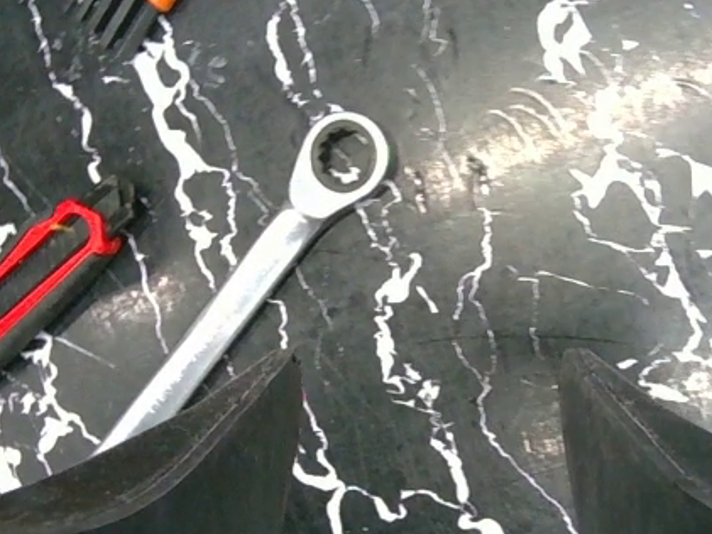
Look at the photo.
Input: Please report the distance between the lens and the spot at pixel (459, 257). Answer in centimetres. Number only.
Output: 26.3
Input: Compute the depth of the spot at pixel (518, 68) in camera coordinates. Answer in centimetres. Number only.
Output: 25.2
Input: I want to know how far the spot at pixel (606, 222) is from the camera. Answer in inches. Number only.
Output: 9.7
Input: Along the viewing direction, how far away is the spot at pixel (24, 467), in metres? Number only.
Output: 0.329
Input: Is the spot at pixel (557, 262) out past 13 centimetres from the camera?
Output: Yes
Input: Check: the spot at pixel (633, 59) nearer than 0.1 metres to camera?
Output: No
